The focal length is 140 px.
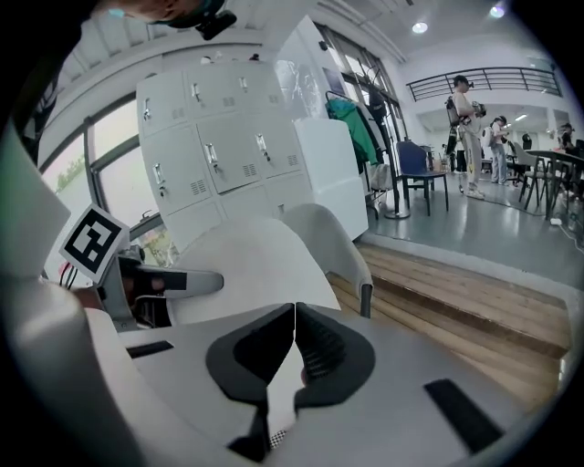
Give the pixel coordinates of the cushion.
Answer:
(247, 265)

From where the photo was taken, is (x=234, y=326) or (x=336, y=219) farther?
(x=336, y=219)

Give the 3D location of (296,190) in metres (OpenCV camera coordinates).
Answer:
(0.002, -0.300, 0.892)

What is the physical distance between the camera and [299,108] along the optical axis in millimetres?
797

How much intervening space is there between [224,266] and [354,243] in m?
1.304

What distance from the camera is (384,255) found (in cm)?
99.8

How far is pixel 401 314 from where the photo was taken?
2.081 feet

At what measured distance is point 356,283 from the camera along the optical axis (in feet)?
1.161

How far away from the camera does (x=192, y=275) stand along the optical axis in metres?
0.134

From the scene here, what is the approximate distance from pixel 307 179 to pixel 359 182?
0.513 meters

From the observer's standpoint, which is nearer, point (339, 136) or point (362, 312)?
point (362, 312)

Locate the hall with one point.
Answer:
[465, 110]

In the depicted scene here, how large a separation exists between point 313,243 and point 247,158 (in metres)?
0.605

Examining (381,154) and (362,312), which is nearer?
(362,312)

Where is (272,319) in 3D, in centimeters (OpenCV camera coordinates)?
(-1.4, 5.2, 7.7)

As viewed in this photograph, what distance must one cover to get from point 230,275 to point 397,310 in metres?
0.952

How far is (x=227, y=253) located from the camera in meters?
0.173

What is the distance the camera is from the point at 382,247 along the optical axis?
1.094 meters

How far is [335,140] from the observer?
35.57 inches
